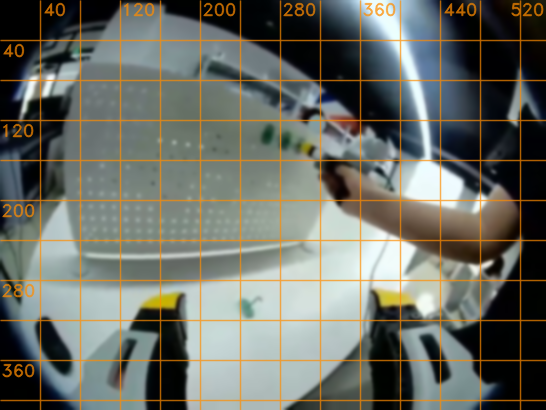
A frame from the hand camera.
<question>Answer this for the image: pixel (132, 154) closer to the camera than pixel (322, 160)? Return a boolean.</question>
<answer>true</answer>
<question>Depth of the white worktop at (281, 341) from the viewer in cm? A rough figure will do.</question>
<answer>28 cm</answer>
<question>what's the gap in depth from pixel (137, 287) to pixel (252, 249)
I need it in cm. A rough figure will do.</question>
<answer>26 cm</answer>
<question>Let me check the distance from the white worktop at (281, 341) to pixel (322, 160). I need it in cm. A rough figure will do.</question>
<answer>36 cm</answer>
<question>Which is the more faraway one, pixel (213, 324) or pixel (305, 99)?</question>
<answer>pixel (305, 99)</answer>
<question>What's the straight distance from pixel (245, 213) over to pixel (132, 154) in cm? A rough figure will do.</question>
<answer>28 cm</answer>
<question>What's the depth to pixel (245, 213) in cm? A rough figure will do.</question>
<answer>43 cm</answer>
